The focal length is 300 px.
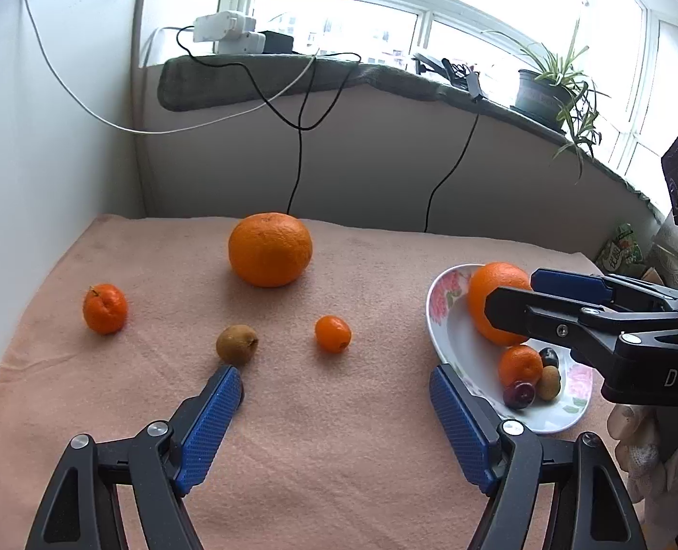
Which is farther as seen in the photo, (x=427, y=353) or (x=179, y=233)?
(x=179, y=233)

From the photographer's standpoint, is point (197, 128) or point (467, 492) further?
point (197, 128)

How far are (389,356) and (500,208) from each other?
0.454 m

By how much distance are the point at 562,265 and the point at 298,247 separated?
1.397 ft

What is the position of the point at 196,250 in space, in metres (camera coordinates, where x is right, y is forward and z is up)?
(-0.142, 0.275, 0.026)

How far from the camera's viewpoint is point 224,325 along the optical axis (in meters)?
0.214

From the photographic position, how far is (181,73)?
308 mm

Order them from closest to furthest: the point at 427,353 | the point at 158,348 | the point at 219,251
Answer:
the point at 158,348 < the point at 427,353 < the point at 219,251

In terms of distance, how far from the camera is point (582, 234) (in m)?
0.598

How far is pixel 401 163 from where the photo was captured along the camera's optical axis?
0.440 m

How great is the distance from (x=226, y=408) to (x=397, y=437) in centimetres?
11.9

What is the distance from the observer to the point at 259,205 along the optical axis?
18.00 inches

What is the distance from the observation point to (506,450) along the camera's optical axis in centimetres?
6.2

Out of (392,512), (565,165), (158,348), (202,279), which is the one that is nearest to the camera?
(392,512)

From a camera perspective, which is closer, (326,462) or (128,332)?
(326,462)

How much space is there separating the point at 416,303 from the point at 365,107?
0.294 m

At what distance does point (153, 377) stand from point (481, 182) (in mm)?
549

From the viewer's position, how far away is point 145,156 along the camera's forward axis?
378 millimetres

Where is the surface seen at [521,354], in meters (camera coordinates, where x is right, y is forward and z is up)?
(0.137, 0.187, -0.058)

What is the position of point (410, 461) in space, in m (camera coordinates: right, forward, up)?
(0.044, 0.153, -0.113)

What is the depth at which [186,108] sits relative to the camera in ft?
1.128

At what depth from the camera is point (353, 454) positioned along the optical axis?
0.154m

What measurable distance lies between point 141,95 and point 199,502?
49.8 centimetres
